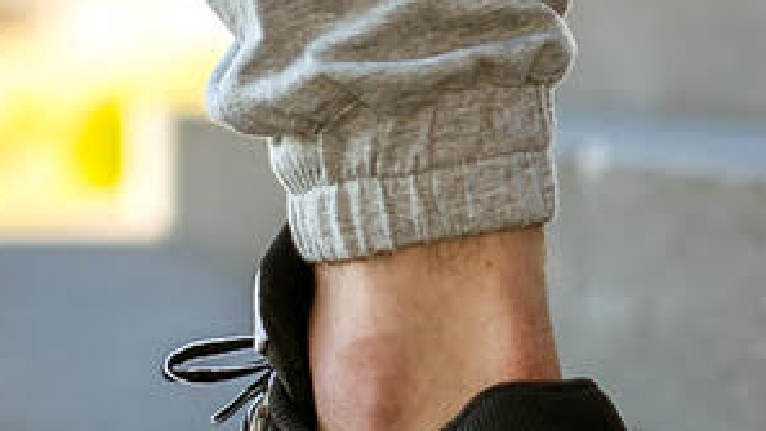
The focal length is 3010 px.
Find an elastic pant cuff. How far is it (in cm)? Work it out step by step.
Pixel: (421, 176)
Edge pixels: (287, 205), (550, 148)
Size in pixels = sqrt((550 - 287)^2 + (205 - 148)^2) = 269 px
Physical size: about 7.8 cm
Depth = focal length * physical size / size in pixels = 3010 * 7.8 / 269 = 87.3 cm
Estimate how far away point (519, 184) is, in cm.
87.7
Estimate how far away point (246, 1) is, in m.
0.864
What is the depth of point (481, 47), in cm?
85.6
